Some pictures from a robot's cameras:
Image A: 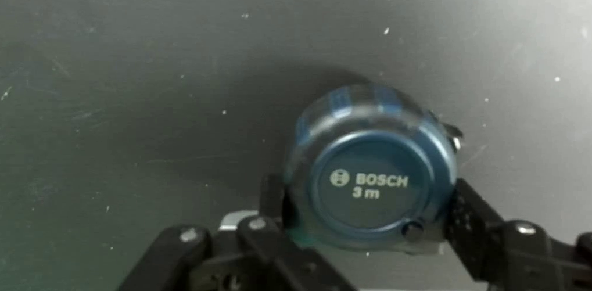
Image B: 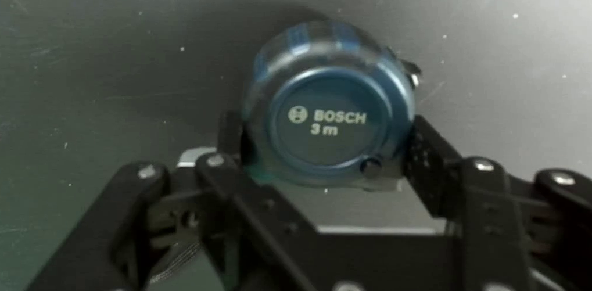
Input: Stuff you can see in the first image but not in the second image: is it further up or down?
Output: Up
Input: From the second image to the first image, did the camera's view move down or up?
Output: Up
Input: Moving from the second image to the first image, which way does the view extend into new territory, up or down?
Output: Up
